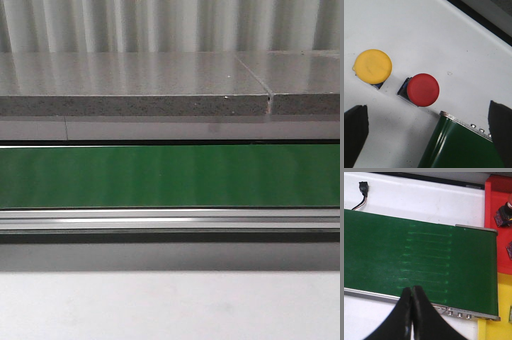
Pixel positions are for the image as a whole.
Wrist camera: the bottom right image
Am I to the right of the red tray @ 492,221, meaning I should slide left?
No.
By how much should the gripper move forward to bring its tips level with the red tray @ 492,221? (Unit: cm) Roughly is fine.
31 cm.
